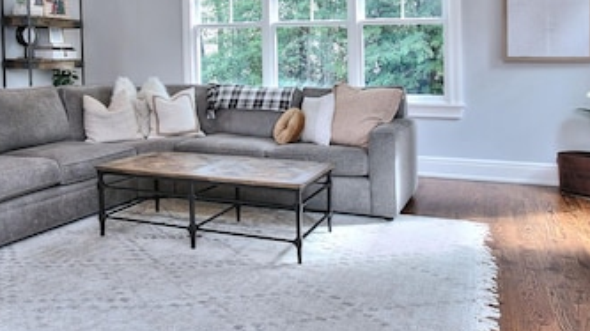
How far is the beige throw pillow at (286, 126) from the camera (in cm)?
456.2
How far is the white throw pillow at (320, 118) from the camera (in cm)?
446.9
